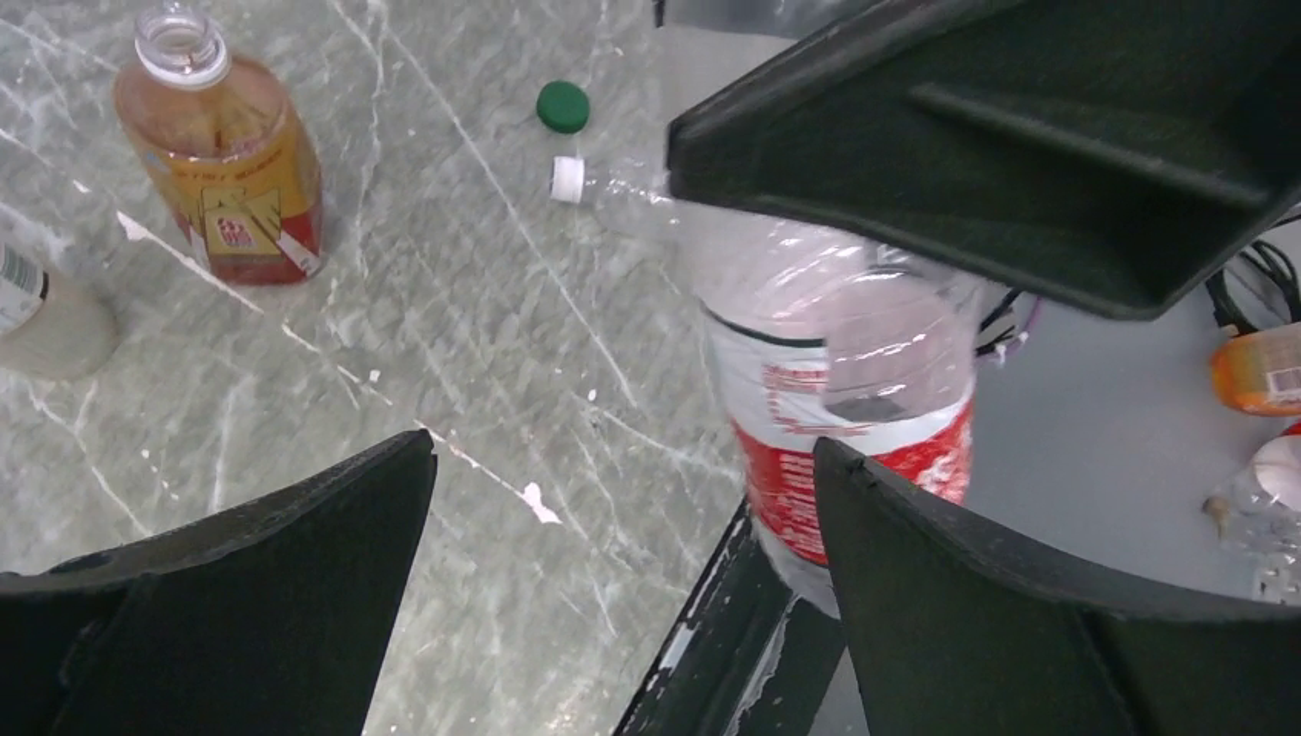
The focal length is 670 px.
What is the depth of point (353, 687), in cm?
11.2
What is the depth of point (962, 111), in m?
0.091
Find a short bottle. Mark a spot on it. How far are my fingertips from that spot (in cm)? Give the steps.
Where the fingertips would meet: pixel (621, 450), depth: about 14.9 cm
Short bottle: pixel (214, 129), depth: about 28.1 cm
Forward = object depth - fingertip depth = 28.1 - 14.9 = 13.2 cm
Right of the fingertips: about -18.1 cm
Down from the fingertips: about -12.2 cm
Total distance = sqrt(forward^2 + right^2 + down^2) = sqrt(13.2^2 + (-18.1)^2 + (-12.2)^2) = 25.5 cm
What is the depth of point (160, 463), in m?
0.371
